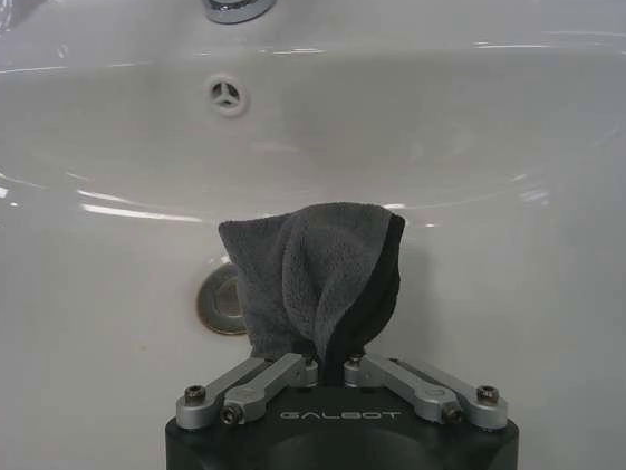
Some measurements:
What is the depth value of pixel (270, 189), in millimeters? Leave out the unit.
316
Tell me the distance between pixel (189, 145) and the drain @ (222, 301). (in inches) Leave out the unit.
4.4
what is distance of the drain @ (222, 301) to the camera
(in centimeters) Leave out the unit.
30.7
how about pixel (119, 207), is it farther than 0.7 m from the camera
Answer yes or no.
No.
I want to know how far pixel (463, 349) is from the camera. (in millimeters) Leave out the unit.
249
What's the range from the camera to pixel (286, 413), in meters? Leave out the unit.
0.121
